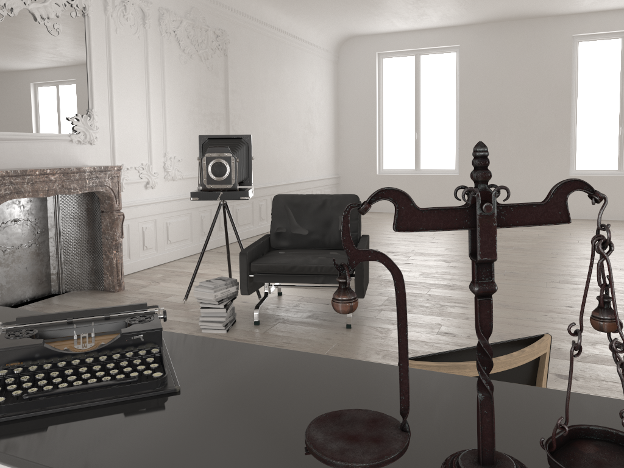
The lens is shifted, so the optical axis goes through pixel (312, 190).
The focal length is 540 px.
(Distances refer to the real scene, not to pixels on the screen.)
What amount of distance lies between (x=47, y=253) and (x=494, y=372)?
15.6 feet

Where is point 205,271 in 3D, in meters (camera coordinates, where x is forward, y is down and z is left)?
(6.16, 0.92, 1.22)

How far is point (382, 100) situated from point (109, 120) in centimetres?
713

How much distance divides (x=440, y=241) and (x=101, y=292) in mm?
4767

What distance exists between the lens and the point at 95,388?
1.08 meters

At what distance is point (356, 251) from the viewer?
736 mm

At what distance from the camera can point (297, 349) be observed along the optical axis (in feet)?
12.1

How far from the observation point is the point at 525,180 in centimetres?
1056

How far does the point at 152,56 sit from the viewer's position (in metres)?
6.37

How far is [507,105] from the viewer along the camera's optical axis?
1059 cm

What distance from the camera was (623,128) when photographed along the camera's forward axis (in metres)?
9.94

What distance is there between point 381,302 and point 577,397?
383cm

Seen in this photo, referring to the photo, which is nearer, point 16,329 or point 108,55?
point 16,329

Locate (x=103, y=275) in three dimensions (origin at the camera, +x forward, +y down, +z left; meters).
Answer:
(5.33, 0.83, 2.06)

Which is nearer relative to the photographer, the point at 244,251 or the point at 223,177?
the point at 244,251

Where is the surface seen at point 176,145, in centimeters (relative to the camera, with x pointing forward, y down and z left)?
(681, -58, 171)

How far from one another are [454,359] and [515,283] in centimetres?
417

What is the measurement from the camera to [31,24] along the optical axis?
489 cm

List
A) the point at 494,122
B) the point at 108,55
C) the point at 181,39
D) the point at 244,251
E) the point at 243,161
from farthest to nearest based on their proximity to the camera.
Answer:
the point at 494,122, the point at 181,39, the point at 108,55, the point at 243,161, the point at 244,251

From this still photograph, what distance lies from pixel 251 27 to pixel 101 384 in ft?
26.2

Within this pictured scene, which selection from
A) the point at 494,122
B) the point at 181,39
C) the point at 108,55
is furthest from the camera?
the point at 494,122

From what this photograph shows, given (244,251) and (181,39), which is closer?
(244,251)

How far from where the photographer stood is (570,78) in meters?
10.1
